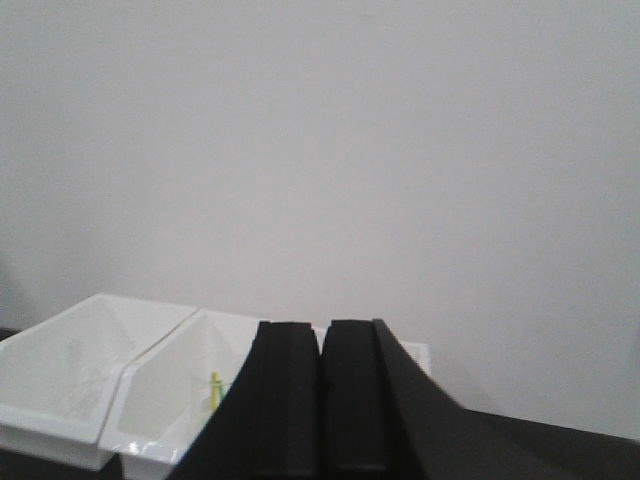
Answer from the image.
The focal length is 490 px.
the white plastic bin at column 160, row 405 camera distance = 22.4 inches.
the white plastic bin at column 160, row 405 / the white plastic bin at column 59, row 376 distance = 6.1 inches.
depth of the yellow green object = 21.5 inches.
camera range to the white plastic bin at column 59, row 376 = 24.6 inches.
